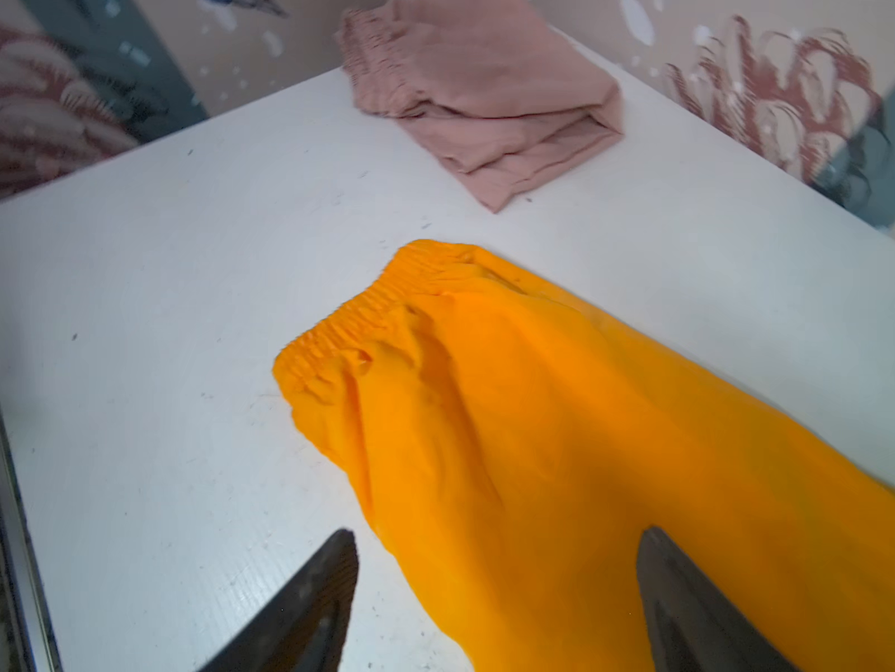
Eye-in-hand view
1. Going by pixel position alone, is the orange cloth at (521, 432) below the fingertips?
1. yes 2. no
2.
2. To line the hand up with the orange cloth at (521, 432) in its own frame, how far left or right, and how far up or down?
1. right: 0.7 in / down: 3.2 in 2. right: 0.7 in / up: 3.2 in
1.
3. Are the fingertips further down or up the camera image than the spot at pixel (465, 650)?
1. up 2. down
1.
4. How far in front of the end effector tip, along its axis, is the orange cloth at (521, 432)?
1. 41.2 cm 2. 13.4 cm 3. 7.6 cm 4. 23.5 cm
2.
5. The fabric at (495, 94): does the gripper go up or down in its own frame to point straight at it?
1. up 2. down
1.
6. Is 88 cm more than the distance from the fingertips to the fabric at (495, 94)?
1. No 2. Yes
2.
